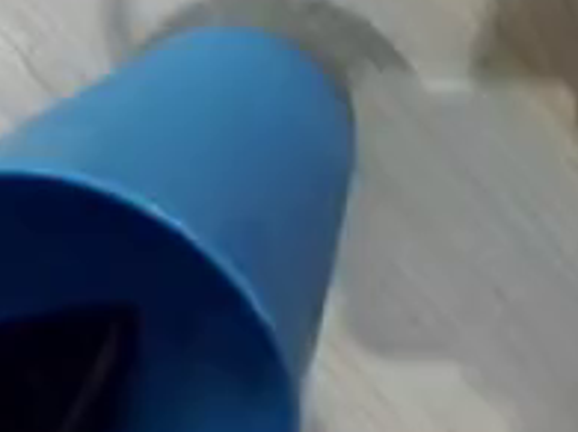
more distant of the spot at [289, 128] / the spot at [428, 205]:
spot at [428, 205]
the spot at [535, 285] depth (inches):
10
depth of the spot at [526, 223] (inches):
10
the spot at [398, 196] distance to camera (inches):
10
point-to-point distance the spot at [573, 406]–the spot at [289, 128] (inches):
5
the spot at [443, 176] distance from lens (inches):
10
